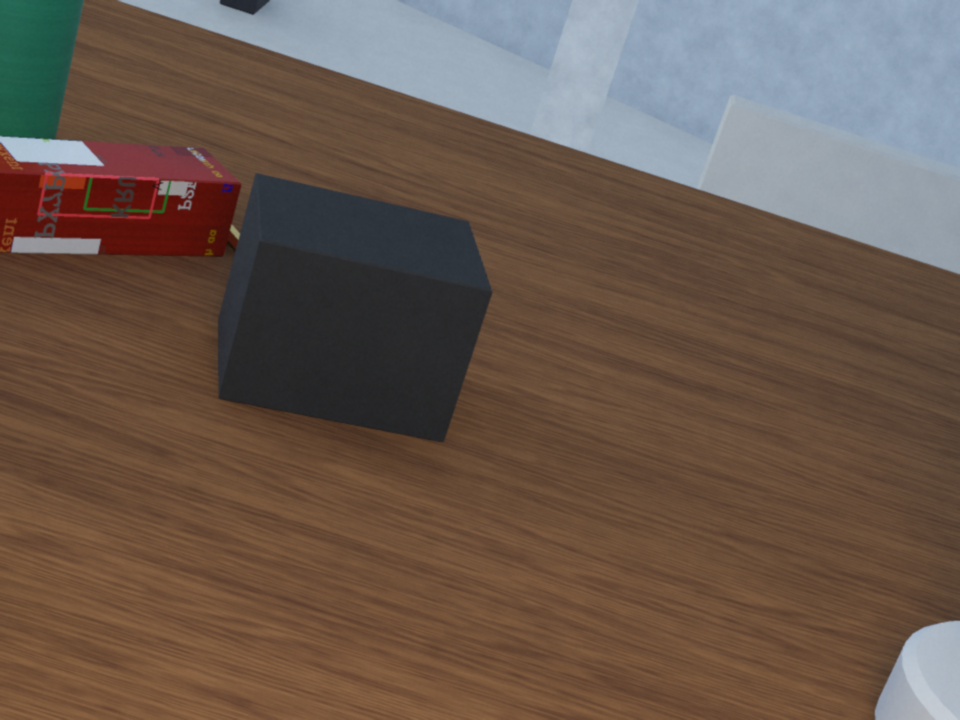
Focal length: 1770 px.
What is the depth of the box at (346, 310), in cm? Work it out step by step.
True size ≈ 11.7 cm
Opposite edges: (227, 283), (476, 340)
Size in the image = √((476 - 227)² + (340 - 283)²) = 255 px
Distance from the camera = focal length × true size / size in the image = 1770 × 11.7 / 255 = 81.2 cm
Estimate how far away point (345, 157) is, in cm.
107.5
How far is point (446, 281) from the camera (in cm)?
74.0
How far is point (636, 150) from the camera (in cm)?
405.7
